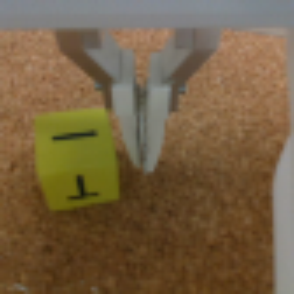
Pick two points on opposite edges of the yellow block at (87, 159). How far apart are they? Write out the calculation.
Physical span ≈ 3.4 cm
Edges: (36, 159), (117, 159)
Span in pixels = 117 - 36 = 81 px
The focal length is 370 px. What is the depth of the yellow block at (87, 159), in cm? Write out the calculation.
Depth = focal length × physical span / span in pixels = 370 × 3.4 / 81 = 15.5 cm
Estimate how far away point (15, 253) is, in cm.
16.5
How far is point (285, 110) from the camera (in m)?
0.219
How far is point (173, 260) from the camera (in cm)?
16.4
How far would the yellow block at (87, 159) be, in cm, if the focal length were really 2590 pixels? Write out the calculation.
Depth = focal length × physical span / span in pixels = 2590 × 3.4 / 81 = 108.7 cm
